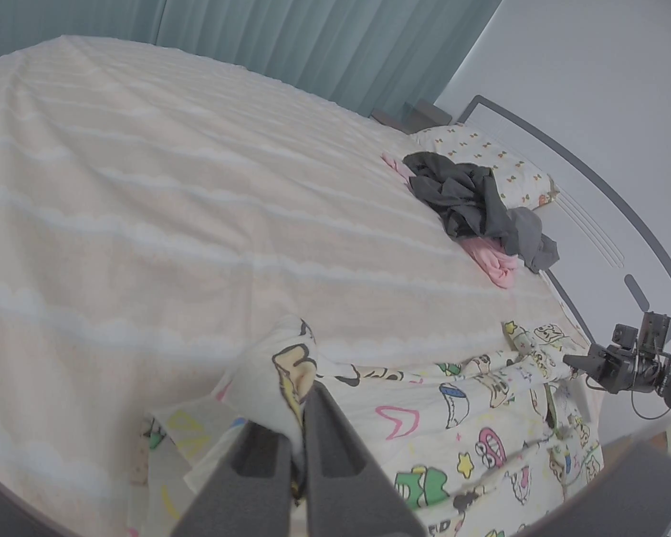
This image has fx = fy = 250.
Relative to the camera, the spot at pixel x=184, y=160 sits at a depth of 8.8 inches.
Comparing the spot at pixel x=145, y=70 and the spot at pixel x=351, y=265, the more distant object is the spot at pixel x=145, y=70.
The spot at pixel x=289, y=50 has a depth from the camera of 38.0 inches.
